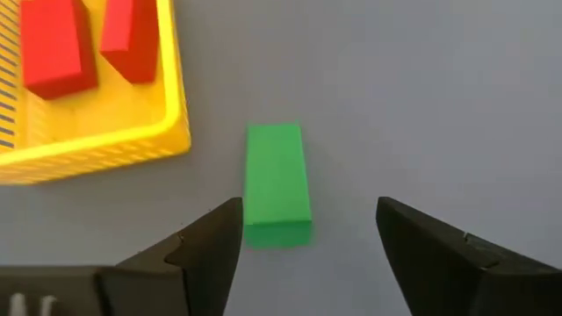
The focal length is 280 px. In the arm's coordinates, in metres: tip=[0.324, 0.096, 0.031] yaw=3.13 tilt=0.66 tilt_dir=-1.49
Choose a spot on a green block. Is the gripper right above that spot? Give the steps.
Green block: at (277, 183)
Spot straight below the gripper: (309, 211)
Offset right in the image: about -0.014 m
Offset up in the image: about 0.014 m
Image right, in the arm's axes = (cos(yaw), sin(yaw)) = (cos(3.13), sin(3.13)) = (-1.000, 0.012)
Image up, in the arm's axes = (-sin(yaw), cos(yaw)) = (-0.012, -1.000)
Move = offset right * image right + offset up * image up = -0.014 * (-1.000, 0.012) + 0.014 * (-0.012, -1.000) = (0.014, -0.014) m
Target = tip + move = (0.324, 0.096) + (0.014, -0.014) = (0.338, 0.082) m
Length of the move = sqrt(0.014^2 + (-0.014)^2) = 0.01980 m
Lined up (within 0.02 m)? 0.01980 < 0.02, so yes
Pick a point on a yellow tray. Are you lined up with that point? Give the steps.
Yellow tray: at (97, 144)
Spot straight below the gripper: (309, 211)
Offset right in the image: about -0.075 m
Offset up in the image: about 0.020 m
Image right, in the arm's axes = (cos(yaw), sin(yaw)) = (cos(3.13), sin(3.13)) = (-1.000, 0.012)
Image up, in the arm's axes = (-sin(yaw), cos(yaw)) = (-0.012, -1.000)
Move = offset right * image right + offset up * image up = -0.075 * (-1.000, 0.012) + 0.020 * (-0.012, -1.000) = (0.075, -0.021) m
Target = tip + move = (0.324, 0.096) + (0.075, -0.021) = (0.399, 0.075) m
Length of the move = sqrt(0.075^2 + (-0.021)^2) = 0.078 m
Lined up (within 0.02 m)? 0.078 >= 0.02, so no
